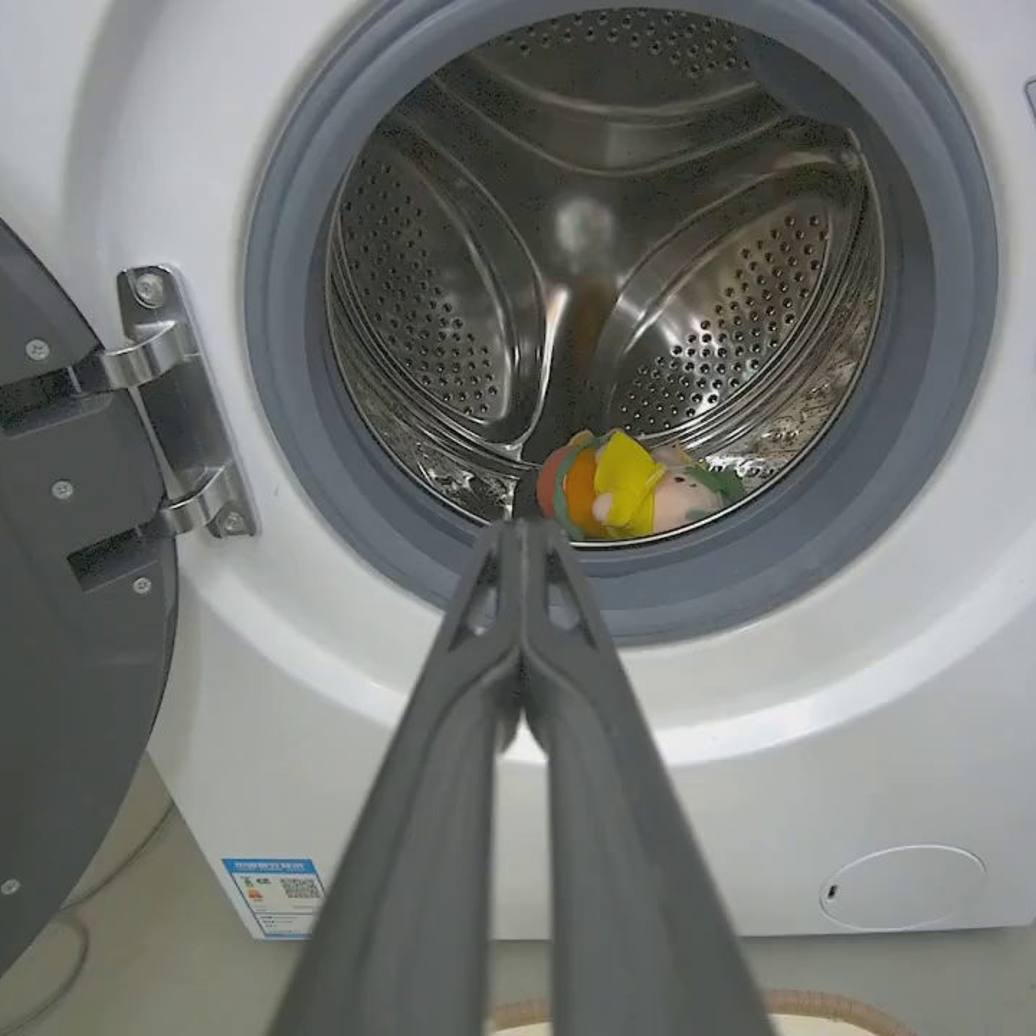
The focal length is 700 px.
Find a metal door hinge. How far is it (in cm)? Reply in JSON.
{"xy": [156, 369], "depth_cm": 31.1}
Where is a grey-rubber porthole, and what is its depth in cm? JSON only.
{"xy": [692, 584], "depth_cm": 40.5}
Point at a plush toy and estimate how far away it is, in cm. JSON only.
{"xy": [622, 491], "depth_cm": 56.1}
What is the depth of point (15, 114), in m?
0.265
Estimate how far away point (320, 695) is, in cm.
41.5
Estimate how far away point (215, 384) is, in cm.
34.0
